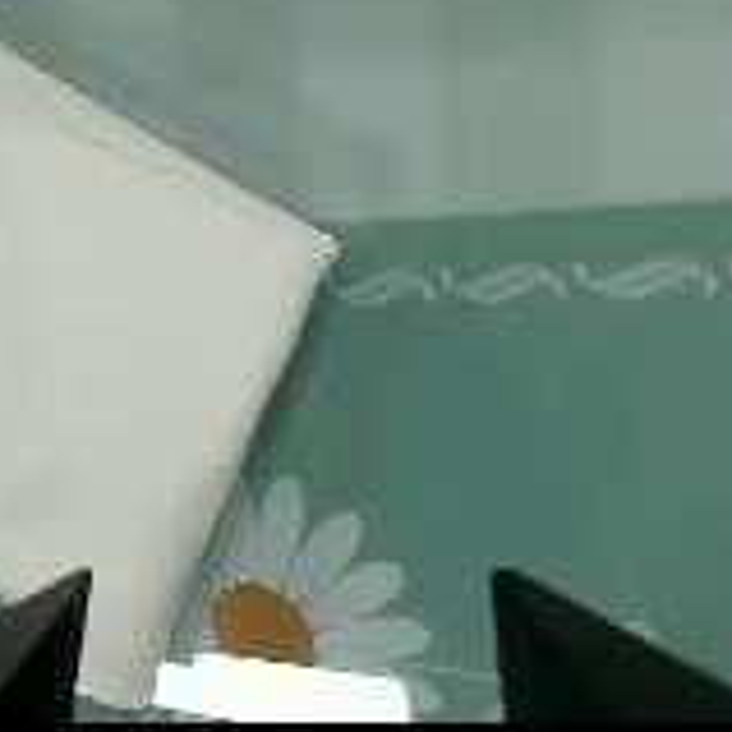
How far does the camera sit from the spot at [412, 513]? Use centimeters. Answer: The spot at [412, 513] sits about 31 centimeters away.
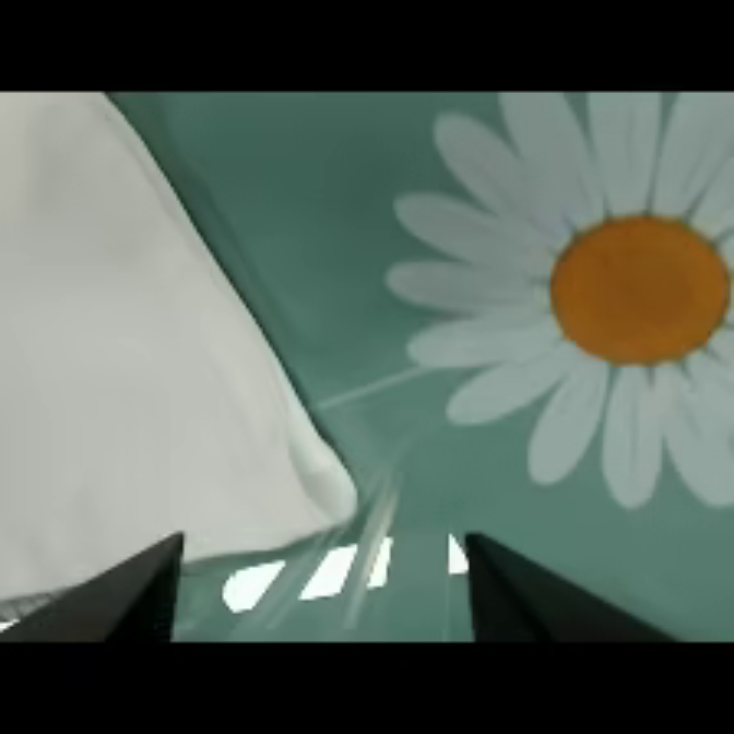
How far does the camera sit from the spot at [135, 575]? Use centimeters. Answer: The spot at [135, 575] sits about 16 centimeters away.
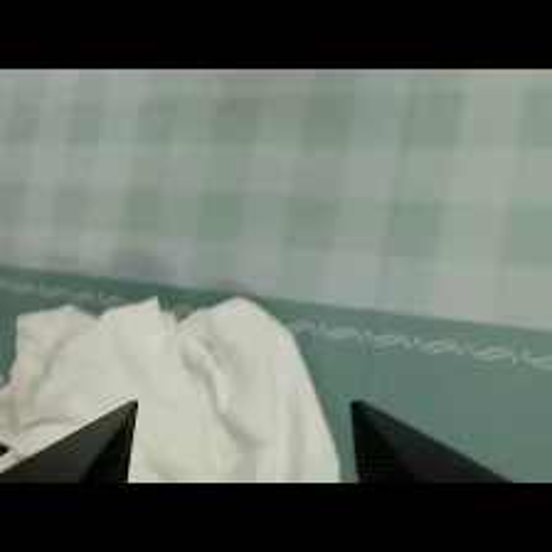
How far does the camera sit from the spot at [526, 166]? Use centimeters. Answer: The spot at [526, 166] sits about 39 centimeters away.
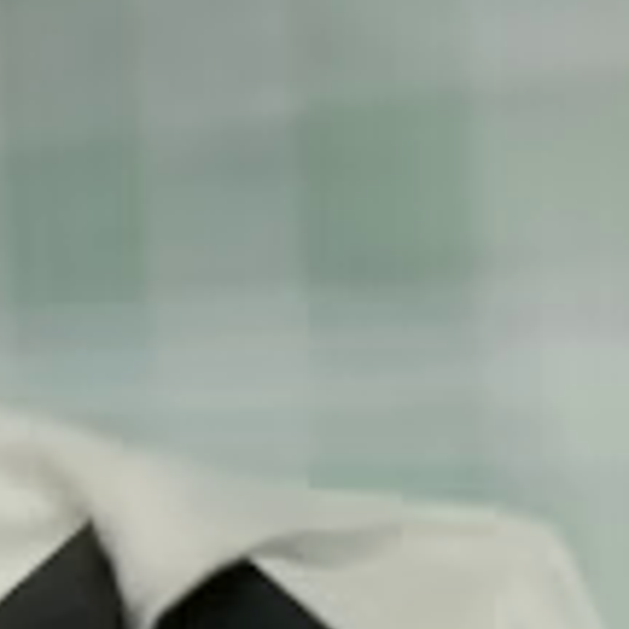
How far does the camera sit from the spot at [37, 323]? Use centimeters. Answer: The spot at [37, 323] sits about 33 centimeters away.
